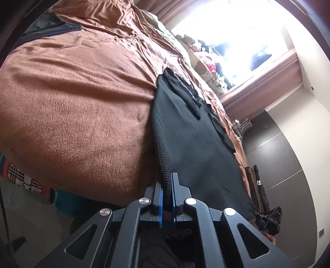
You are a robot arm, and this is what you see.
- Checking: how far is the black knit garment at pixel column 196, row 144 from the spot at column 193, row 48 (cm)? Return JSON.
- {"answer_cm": 172}
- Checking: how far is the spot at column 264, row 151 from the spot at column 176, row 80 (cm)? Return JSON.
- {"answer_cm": 185}
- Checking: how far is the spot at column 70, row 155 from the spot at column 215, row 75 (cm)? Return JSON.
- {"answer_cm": 208}
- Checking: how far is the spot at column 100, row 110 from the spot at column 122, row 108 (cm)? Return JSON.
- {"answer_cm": 4}
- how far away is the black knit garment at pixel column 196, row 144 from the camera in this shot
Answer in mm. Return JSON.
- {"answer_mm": 309}
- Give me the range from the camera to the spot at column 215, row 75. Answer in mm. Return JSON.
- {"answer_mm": 1656}
